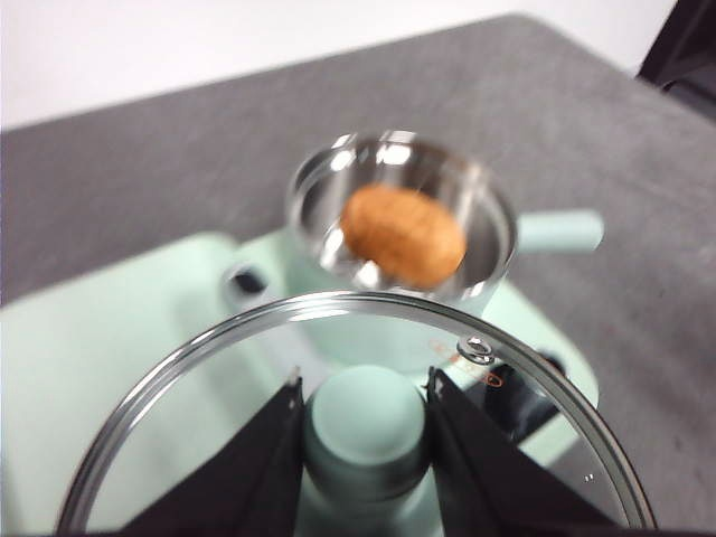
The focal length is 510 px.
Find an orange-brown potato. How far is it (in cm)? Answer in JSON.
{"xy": [396, 228], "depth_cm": 33.0}
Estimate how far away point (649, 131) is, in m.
0.718
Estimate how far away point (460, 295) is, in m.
0.300
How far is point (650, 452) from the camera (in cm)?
40.3
